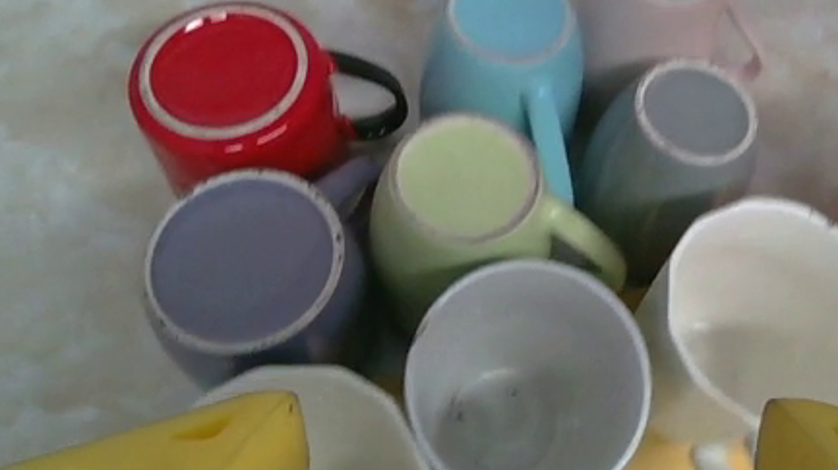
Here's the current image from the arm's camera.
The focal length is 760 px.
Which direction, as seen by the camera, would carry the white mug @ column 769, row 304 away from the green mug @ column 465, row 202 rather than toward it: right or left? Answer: right
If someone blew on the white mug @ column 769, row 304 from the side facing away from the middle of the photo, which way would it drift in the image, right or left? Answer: left
